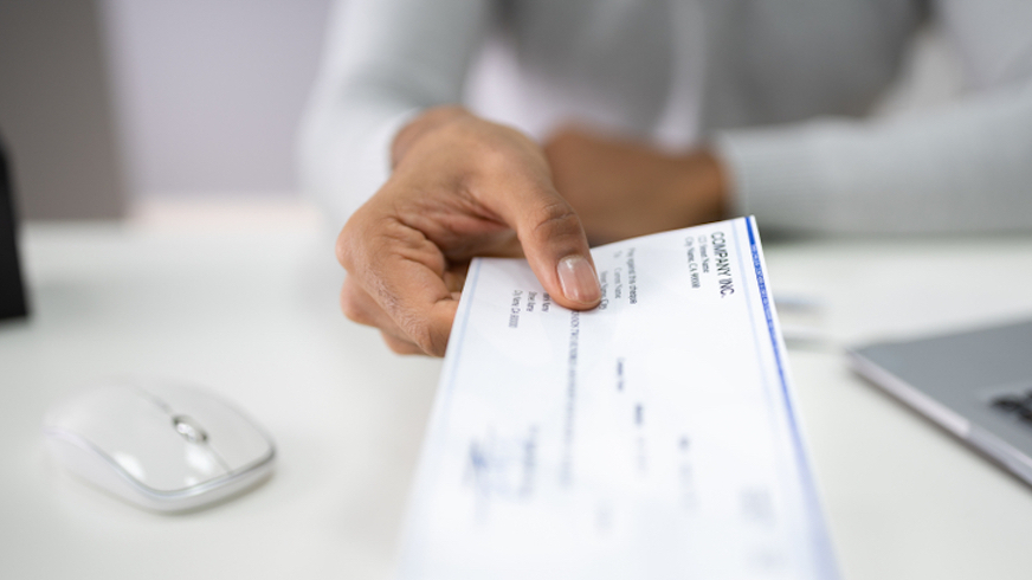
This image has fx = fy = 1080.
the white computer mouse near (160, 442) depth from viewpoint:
0.403 m
